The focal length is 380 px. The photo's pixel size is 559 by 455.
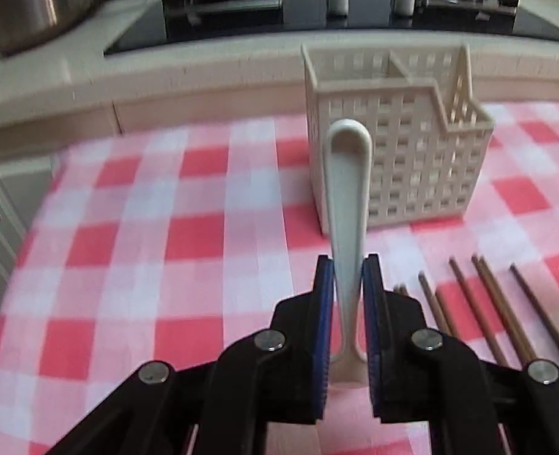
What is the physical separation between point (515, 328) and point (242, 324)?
0.21 metres

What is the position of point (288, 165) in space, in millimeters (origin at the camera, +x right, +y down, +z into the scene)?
(9, -68, 412)

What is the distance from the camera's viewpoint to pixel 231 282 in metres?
0.31

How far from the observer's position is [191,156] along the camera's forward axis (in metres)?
0.44

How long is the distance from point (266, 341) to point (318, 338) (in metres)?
0.01

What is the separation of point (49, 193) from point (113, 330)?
0.24 metres

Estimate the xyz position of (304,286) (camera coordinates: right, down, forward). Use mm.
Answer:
(19, 48, 302)

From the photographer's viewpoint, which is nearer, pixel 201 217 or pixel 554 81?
pixel 201 217

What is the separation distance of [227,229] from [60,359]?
0.648ft

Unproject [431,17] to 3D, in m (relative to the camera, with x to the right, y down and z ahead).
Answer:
(0.233, -0.331, 0.495)

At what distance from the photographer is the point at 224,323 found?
285mm

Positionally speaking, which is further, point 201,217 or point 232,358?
point 201,217

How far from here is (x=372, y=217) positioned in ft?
1.05

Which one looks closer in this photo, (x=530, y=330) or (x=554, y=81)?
(x=530, y=330)

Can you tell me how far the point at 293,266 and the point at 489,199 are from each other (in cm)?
21.2

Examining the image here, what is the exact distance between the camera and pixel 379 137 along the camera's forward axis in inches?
10.16

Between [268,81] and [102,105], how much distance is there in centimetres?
23.1

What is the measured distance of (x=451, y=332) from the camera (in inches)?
9.92

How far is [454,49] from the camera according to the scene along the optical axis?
0.28 meters

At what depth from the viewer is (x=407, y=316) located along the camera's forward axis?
87 mm

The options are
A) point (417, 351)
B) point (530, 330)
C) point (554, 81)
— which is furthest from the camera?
point (554, 81)

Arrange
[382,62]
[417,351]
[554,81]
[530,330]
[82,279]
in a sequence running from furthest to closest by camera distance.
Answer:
[554,81]
[82,279]
[382,62]
[530,330]
[417,351]

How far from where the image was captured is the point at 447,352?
0.07m
